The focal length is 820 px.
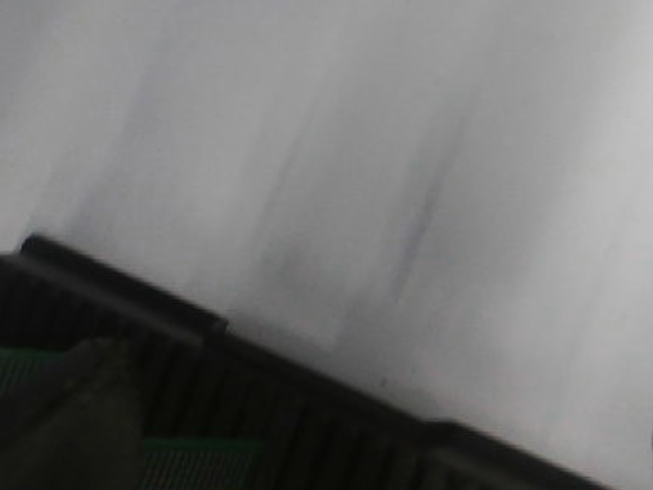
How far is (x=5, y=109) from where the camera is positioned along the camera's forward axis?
13.64 inches

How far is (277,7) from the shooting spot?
31.2 cm

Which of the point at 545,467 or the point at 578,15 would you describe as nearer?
the point at 545,467

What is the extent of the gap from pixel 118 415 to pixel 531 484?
0.16 metres

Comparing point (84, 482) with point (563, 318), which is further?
point (563, 318)

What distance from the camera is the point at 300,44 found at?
30.5 centimetres

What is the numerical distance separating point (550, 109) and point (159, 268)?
15.1 cm

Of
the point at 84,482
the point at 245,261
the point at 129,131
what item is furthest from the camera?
the point at 129,131

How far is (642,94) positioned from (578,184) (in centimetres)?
3.6

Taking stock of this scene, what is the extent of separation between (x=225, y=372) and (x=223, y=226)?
6.5cm

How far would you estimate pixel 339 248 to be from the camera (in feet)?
0.93

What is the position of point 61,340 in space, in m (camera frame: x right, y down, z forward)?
(-0.085, 0.030, 0.274)

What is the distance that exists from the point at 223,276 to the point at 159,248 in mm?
29

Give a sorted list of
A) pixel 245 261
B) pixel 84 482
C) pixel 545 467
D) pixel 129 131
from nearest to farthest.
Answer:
pixel 84 482
pixel 545 467
pixel 245 261
pixel 129 131

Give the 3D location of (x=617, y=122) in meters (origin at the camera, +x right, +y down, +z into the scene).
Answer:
(0.094, -0.039, 0.258)

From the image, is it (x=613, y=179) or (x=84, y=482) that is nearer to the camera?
(x=84, y=482)

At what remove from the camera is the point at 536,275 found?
25.9 centimetres

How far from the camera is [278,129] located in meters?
0.30

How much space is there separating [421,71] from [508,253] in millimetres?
73

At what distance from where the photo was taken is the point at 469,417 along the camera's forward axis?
25.8 cm

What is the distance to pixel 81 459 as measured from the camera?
9.6 cm

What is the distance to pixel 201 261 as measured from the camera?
0.30 metres

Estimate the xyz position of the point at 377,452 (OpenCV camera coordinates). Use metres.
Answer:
(0.015, 0.058, 0.234)
